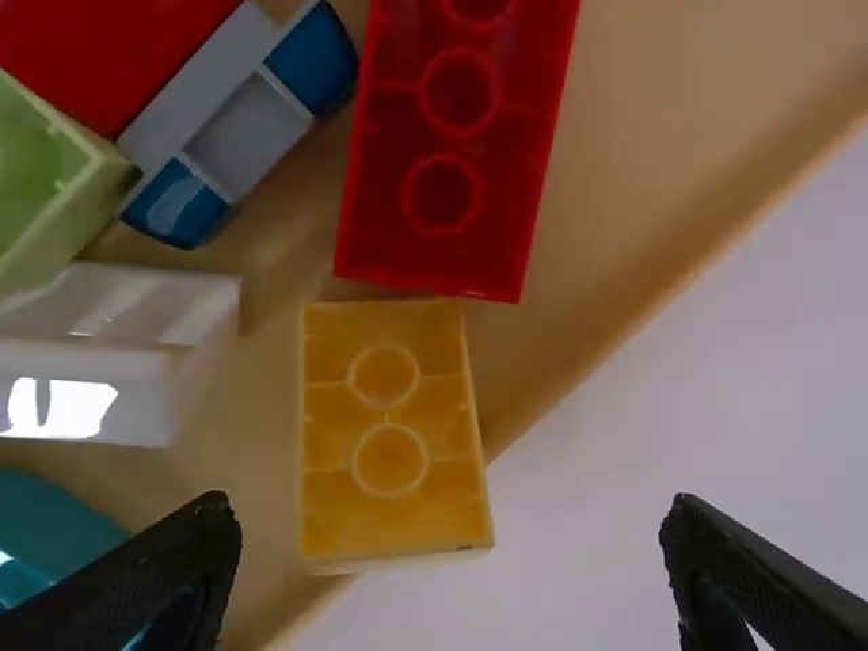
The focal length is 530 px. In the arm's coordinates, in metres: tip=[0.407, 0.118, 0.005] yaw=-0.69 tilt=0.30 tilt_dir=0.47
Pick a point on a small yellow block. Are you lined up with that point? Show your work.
Small yellow block: pixel (393, 467)
Going straight down, the gripper lands at: (448, 522)
Offset right in the image ≈ -0.010 m
Offset up in the image ≈ 0.012 m
Image right, in the arm's axes = (cos(yaw), sin(yaw)) = (cos(-0.69), sin(-0.69)) = (0.771, -0.637)
Image up, in the arm's axes = (-sin(yaw), cos(yaw)) = (0.637, 0.771)
Move = offset right × image right + offset up × image up = -0.010 × (0.771, -0.637) + 0.012 × (0.637, 0.771) = (0.000, 0.016) m
Target = tip + move = (0.407, 0.118) + (0.000, 0.016) = (0.407, 0.134) m
Length of the move = √(0.000² + 0.016²) = 0.016 m
Lined up (within 0.02 m)? 0.016 < 0.02, so yes
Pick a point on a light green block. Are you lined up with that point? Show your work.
Light green block: pixel (64, 176)
Going straight down, the gripper lands at: (448, 522)
Offset right in the image ≈ -0.060 m
Offset up in the image ≈ 0.060 m
Image right, in the arm's axes = (cos(yaw), sin(yaw)) = (cos(-0.69), sin(-0.69)) = (0.771, -0.637)
Image up, in the arm's axes = (-sin(yaw), cos(yaw)) = (0.637, 0.771)
Move = offset right × image right + offset up × image up = -0.060 × (0.771, -0.637) + 0.060 × (0.637, 0.771) = (-0.008, 0.084) m
Target = tip + move = (0.407, 0.118) + (-0.008, 0.084) = (0.399, 0.202) m
Length of the move = √((-0.008)² + 0.084²) = 0.084 m
Lined up (within 0.02 m)? 0.084 ≥ 0.02, so no
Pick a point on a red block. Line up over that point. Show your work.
Red block: pixel (463, 75)
Going straight down, the gripper lands at: (448, 522)
Offset right in the image ≈ 0.002 m
Offset up in the image ≈ 0.076 m
Image right, in the arm's axes = (cos(yaw), sin(yaw)) = (cos(-0.69), sin(-0.69)) = (0.771, -0.637)
Image up, in the arm's axes = (-sin(yaw), cos(yaw)) = (0.637, 0.771)
Move = offset right × image right + offset up × image up = 0.002 × (0.771, -0.637) + 0.076 × (0.637, 0.771) = (0.050, 0.057) m
Target = tip + move = (0.407, 0.118) + (0.050, 0.057) = (0.457, 0.175) m
Length of the move = √(0.050² + 0.057²) = 0.076 m
Lined up already (within 0.02 m)? 0.076 ≥ 0.02, so no
